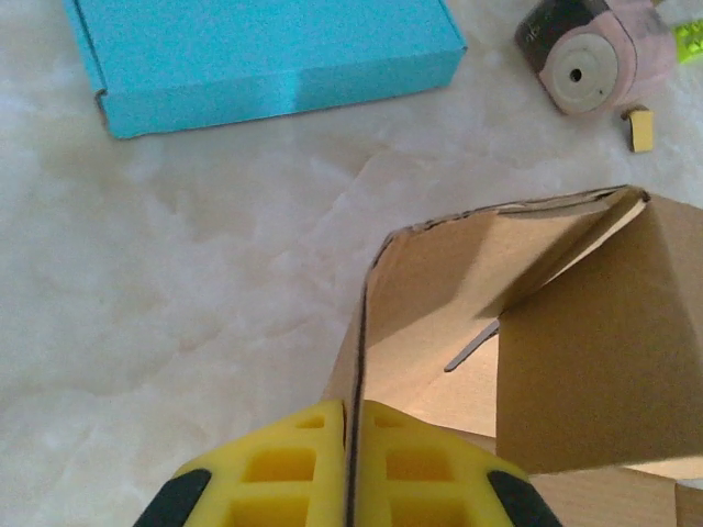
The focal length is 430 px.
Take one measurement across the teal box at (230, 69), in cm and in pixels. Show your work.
Actual size ≈ 19.6 cm
Endpoints: (86, 69), (456, 69)
Apparent size = 456 - 86 = 370 px
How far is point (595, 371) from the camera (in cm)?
8.5
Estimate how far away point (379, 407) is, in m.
0.09
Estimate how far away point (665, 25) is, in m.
0.27
